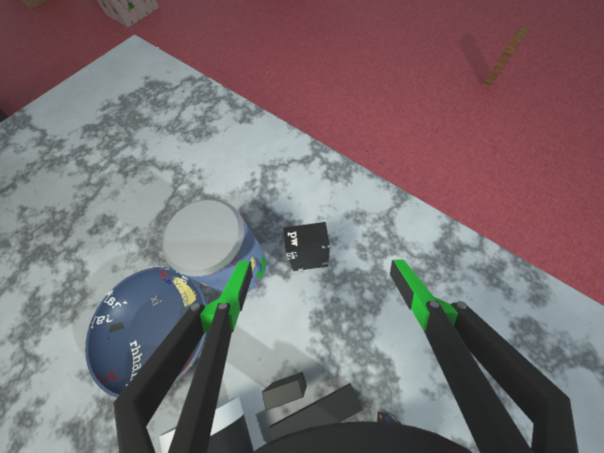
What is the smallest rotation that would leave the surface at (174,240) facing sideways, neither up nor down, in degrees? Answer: 90
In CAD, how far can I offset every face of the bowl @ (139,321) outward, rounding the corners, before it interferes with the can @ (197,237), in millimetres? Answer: 7
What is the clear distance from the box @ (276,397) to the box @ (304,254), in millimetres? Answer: 108
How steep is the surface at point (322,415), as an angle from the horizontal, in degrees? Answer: 0
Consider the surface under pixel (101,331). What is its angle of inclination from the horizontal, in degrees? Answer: 59
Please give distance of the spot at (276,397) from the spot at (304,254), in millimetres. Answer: 126
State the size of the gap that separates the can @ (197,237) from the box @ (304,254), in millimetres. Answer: 31
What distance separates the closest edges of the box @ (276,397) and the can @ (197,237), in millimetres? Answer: 98
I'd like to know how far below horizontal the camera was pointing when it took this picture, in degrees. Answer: 66
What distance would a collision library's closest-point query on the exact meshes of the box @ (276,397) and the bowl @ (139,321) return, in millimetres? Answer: 76
